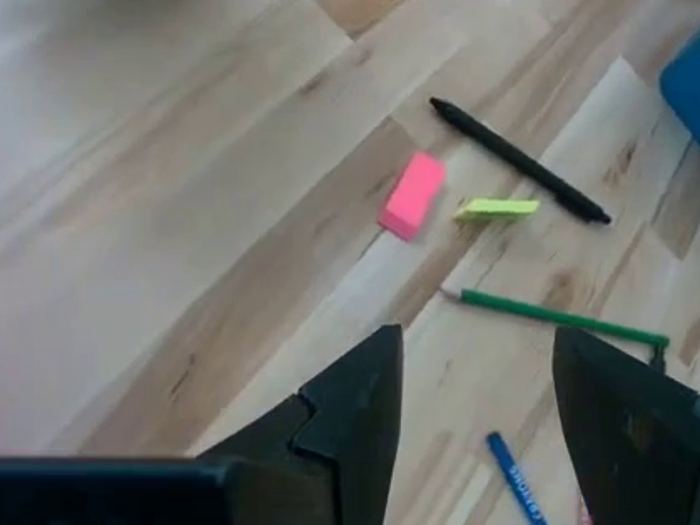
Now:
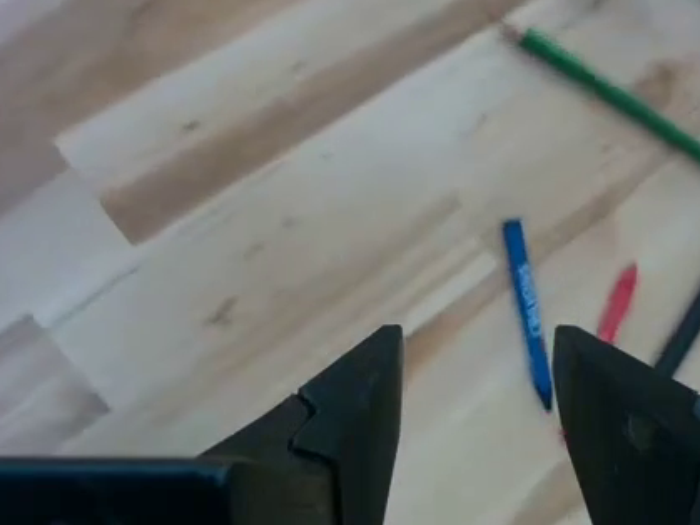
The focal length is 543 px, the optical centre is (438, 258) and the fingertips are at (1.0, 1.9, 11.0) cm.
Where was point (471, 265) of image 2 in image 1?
[473, 481]
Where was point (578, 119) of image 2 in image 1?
[514, 337]
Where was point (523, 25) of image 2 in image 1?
[456, 286]
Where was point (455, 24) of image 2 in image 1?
[411, 301]
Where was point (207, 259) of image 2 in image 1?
out of view
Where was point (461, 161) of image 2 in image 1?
[442, 402]
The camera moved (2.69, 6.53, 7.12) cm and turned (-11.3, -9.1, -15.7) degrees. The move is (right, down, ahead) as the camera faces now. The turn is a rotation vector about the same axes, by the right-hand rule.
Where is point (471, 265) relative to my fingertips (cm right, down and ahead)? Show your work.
In image 1: (473, 481)
Lens distortion: small
With the camera's turn undone = (473, 481) rotated by (11.3, 9.1, 15.7) degrees = (510, 380)
Parallax in y = 380 - 265 = 115 px
Pixels from centre = 380 - 258 = 122 px
Depth = (focal length × move down - pixels from centre × move ahead) / parallax = (543 × 6.53 - 122 × 7.12) / 115 = (3545.79 - 868.64) / 115 = 2677.15 / 115 = 23.3 cm
Right of the camera = (x - centre x) × depth / focal length = (471 - 438) × 23.3 / 543 = 1.4 cm
Down from the camera = (y - centre y) × depth / focal length = (265 - 258) × 23.3 / 543 = 0.3 cm
Offset = (right, down, depth) - fingertips = (1.4, 0.3, 23.3) - (1.0, 1.9, 11.0) = (0.4, -1.6, 12.3) cm
Between the fingers? no
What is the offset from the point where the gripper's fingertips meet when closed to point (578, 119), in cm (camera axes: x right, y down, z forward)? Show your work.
In image 1: (514, 337)
Lens distortion: small
With the camera's turn undone = (514, 337) rotated by (11.3, 9.1, 15.7) degrees = (592, 261)
Parallax in y = 261 - 119 = 142 px
Pixels from centre = 261 - 258 = 3 px
Depth = (focal length × move down - pixels from centre × move ahead) / parallax = (543 × 6.53 - 3 × 7.12) / 142 = (3545.79 - 21.36) / 142 = 3524.43 / 142 = 24.8 cm
Right of the camera = (x - centre x) × depth / focal length = (578 - 438) × 24.8 / 543 = 6.4 cm
Down from the camera = (y - centre y) × depth / focal length = (119 - 258) × 24.8 / 543 = -6.3 cm
Offset = (right, down, depth) - fingertips = (6.4, -6.3, 24.8) - (1.0, 1.9, 11.0) = (5.4, -8.2, 13.8) cm
Between the fingers? no
